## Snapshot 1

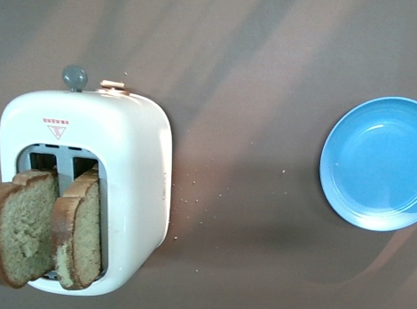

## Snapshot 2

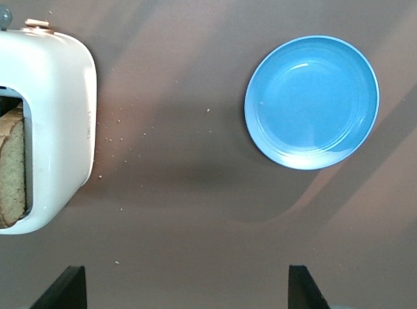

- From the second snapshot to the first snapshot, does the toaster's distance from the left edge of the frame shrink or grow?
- Grow.
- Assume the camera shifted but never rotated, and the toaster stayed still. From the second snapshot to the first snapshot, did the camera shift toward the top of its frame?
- Yes.
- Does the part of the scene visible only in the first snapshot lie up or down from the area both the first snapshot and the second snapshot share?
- Up.
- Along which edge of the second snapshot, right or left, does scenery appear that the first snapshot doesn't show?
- Right.
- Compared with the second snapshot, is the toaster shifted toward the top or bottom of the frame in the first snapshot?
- Bottom.
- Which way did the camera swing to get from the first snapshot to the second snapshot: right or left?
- Right.
